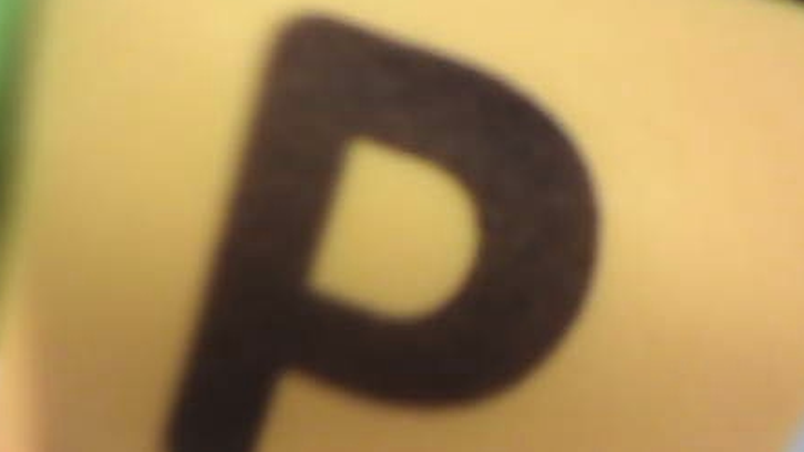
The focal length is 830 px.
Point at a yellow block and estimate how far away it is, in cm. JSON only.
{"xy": [449, 257], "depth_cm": 4.7}
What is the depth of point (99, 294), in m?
0.053
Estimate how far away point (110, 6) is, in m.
0.048
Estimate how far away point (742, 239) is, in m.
0.044
